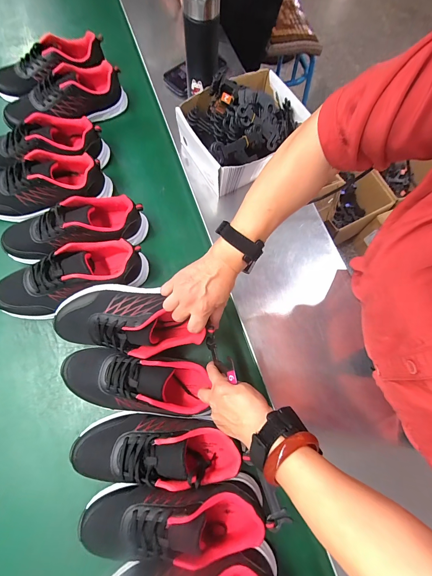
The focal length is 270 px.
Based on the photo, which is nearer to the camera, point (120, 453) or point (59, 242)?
point (120, 453)

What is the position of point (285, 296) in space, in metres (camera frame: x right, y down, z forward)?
(0.137, 0.019, 0.531)

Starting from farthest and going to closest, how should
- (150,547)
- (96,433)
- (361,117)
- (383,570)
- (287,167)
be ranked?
1. (96,433)
2. (150,547)
3. (287,167)
4. (361,117)
5. (383,570)

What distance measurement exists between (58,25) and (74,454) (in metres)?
1.274

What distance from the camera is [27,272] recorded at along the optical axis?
1.555 feet

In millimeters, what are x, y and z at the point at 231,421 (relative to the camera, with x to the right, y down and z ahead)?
(20, 173, 348)

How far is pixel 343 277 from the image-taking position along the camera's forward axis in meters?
0.543

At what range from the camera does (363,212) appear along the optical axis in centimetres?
137.1

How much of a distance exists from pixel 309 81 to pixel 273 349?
1348 millimetres

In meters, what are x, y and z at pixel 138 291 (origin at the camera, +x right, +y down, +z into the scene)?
(-0.129, 0.007, 0.458)

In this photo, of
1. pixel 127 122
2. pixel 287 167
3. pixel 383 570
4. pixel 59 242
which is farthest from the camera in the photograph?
pixel 127 122

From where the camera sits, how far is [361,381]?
49.3 cm

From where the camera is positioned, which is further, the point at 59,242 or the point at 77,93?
the point at 77,93

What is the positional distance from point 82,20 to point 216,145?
0.828 meters

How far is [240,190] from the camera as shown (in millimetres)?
608

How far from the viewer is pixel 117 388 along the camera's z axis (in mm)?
423

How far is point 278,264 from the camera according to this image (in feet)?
1.797

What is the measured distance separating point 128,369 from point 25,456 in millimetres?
242

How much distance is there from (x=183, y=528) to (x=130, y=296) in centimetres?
32.6

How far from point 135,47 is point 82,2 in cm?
33.9

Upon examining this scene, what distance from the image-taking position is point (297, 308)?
1.689ft

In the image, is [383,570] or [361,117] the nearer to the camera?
[383,570]

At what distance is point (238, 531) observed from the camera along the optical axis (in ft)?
1.338
